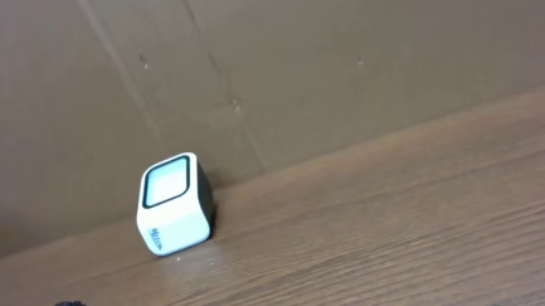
point (262, 62) range from camera ... 587 mm.
point (455, 14) camera range ... 523 mm.
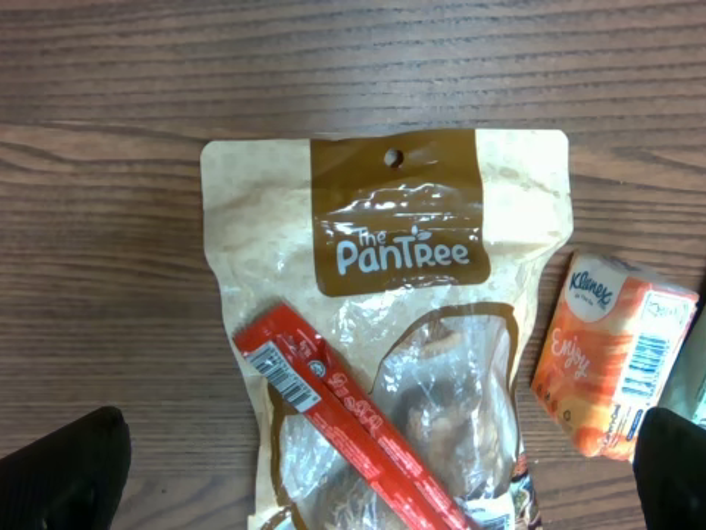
point (622, 242) range from camera ... 220 mm.
point (116, 200) camera range ... 200 mm.
